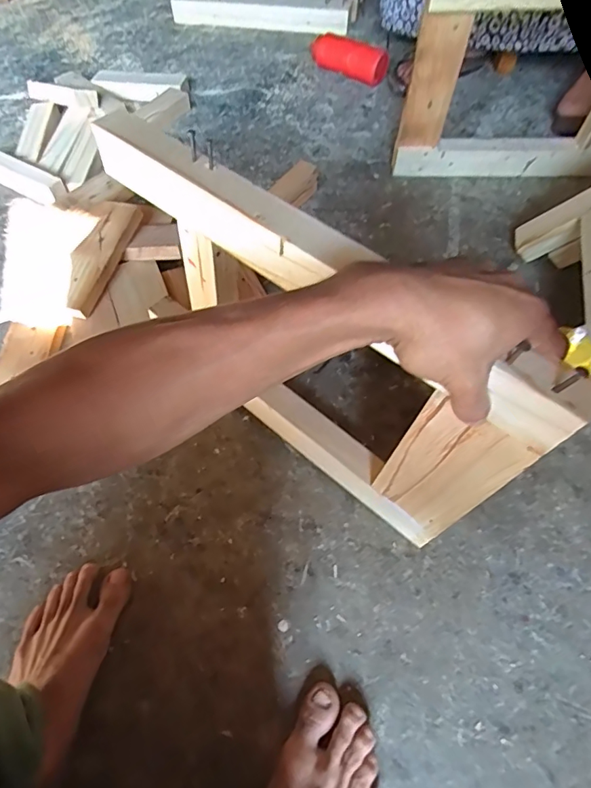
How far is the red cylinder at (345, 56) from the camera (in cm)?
106.1
